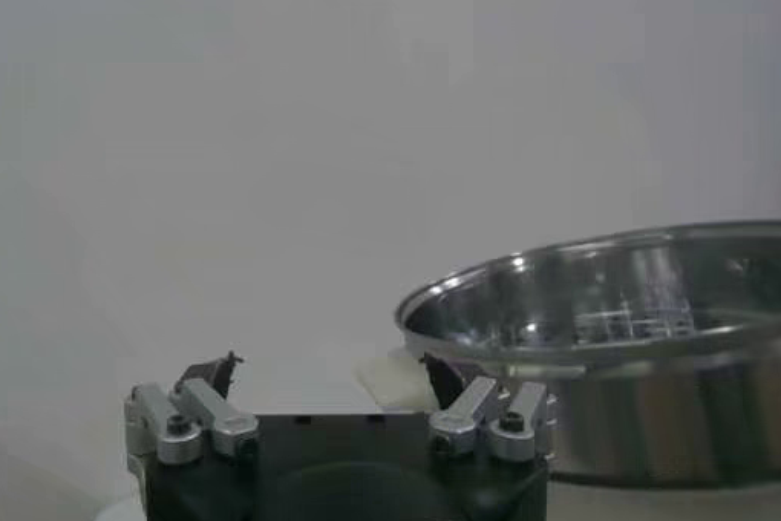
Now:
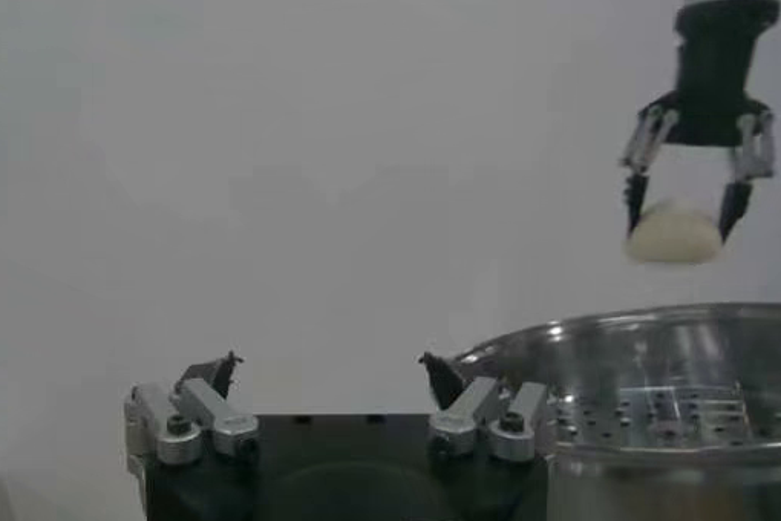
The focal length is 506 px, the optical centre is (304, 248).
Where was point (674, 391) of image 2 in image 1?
[629, 314]
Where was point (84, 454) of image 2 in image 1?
[49, 410]
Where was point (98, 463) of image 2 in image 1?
[64, 419]
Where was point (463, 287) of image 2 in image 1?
[427, 228]
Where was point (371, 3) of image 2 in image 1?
out of view
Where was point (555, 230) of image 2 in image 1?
[517, 169]
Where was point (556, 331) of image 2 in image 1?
[519, 262]
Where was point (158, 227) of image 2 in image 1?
[113, 174]
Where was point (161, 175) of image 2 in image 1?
[113, 119]
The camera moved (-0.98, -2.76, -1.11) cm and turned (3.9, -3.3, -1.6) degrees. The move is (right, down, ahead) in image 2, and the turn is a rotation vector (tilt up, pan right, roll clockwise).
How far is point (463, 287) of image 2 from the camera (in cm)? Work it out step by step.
Match in image 1: (427, 228)
Lens distortion: small
With the camera's turn undone = (427, 228) rotated by (-3.9, 3.3, 1.6) degrees = (458, 266)
Shift in y = 266 - 287 = -21 px
Pixels from centre = 266 - 248 = 18 px
Depth = (focal length * move down - pixels from centre * move ahead) / shift = (506 * (-2.76) - 18 * (-1.11)) / (-21) = (-1396.56 - (-19.98)) / (-21) = -1376.58 / (-21) = 65.6 cm
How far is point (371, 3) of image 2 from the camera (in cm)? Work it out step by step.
Match in image 1: out of view, so can't triangulate
Estimated depth ≈ 64.1 cm
